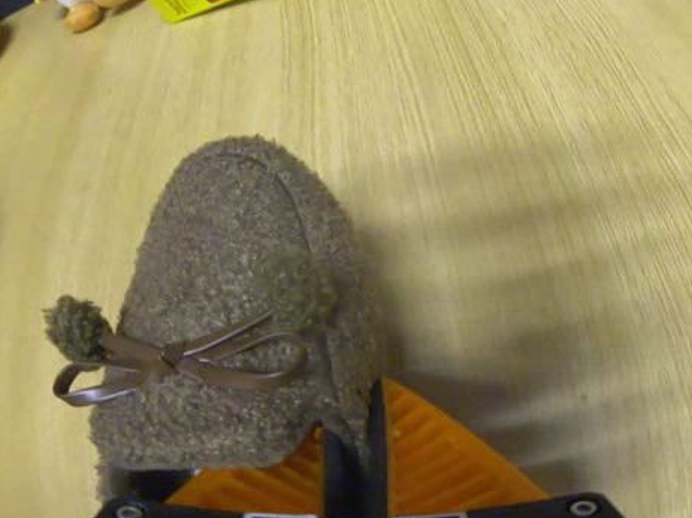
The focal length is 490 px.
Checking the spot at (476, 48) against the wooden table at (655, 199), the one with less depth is the wooden table at (655, 199).
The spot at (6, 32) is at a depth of 541 mm.
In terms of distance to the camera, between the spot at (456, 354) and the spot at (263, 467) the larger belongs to the spot at (456, 354).
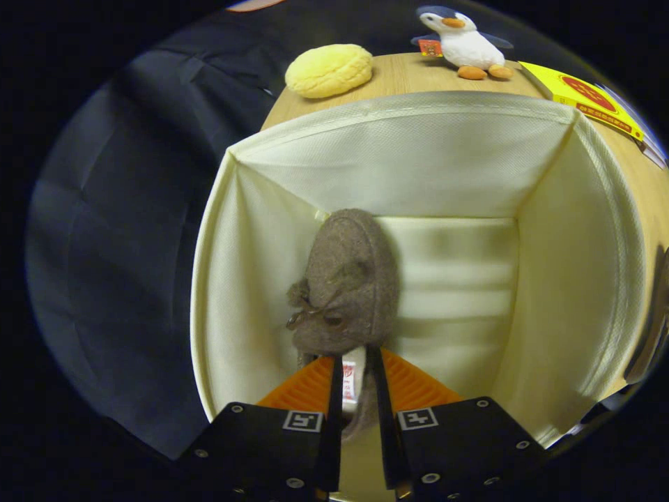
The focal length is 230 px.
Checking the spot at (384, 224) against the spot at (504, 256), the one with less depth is the spot at (504, 256).
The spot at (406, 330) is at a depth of 220 mm.
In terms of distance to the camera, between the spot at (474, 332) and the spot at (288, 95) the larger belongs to the spot at (288, 95).
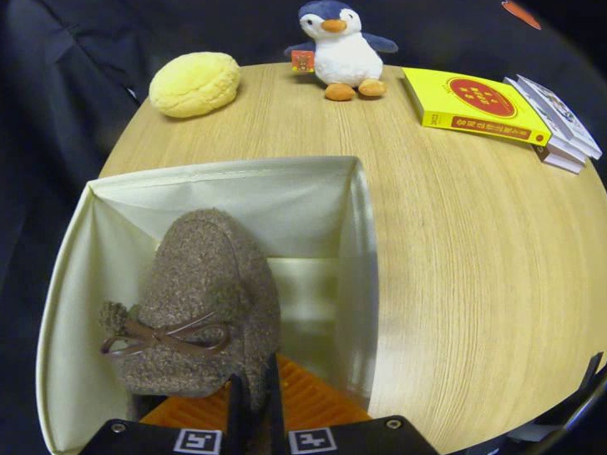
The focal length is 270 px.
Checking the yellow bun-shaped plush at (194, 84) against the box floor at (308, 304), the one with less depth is the box floor.
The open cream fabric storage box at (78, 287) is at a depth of 168 mm.
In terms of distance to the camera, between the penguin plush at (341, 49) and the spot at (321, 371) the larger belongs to the penguin plush at (341, 49).
